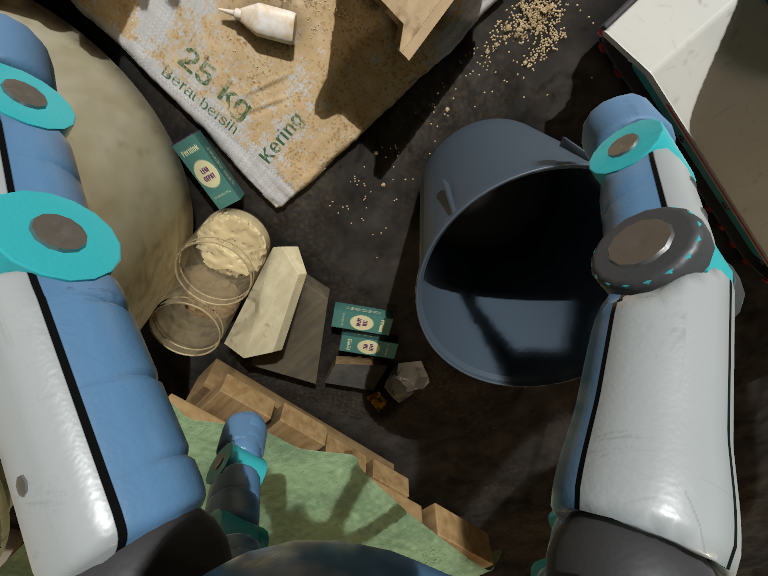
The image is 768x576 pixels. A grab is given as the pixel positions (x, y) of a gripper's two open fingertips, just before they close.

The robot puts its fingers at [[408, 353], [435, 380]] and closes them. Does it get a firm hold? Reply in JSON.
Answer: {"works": false, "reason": "slips"}

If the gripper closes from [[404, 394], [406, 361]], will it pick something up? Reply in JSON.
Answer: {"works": false, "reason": "slips"}

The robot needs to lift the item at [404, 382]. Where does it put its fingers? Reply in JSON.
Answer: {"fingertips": [[390, 365], [420, 390]]}

